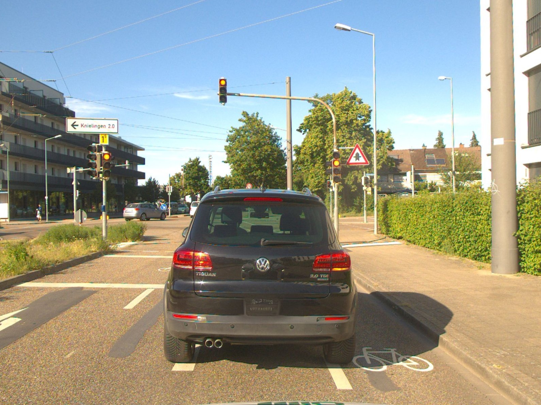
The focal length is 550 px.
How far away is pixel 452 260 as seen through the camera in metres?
13.2

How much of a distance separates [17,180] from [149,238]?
45776mm

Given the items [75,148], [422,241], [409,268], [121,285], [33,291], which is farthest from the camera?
[75,148]

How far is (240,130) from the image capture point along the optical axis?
2710 inches

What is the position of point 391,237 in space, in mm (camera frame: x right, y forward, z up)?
(4684, 21169, -1293)

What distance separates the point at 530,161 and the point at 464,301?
1118 centimetres

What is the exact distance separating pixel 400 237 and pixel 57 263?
13513 mm

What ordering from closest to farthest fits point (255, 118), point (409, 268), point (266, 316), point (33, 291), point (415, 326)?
point (266, 316) < point (415, 326) < point (33, 291) < point (409, 268) < point (255, 118)

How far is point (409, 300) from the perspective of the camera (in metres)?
8.20

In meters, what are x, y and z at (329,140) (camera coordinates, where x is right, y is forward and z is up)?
(5.35, 49.45, 5.37)

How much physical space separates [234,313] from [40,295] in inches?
215

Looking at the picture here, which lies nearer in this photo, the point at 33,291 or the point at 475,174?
the point at 33,291

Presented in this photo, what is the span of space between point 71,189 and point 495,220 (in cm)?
7034

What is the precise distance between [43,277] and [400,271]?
741cm

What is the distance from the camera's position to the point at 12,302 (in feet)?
27.0

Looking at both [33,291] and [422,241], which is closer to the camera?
[33,291]

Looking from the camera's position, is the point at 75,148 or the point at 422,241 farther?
the point at 75,148

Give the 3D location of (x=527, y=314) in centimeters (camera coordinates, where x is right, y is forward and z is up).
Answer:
(325, 689, -135)

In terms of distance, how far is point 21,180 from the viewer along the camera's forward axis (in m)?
63.2

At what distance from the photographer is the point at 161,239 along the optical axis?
2321 centimetres

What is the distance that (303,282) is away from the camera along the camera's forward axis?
183 inches

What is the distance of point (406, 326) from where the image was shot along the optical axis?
7167 mm

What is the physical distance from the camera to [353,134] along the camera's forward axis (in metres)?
49.4
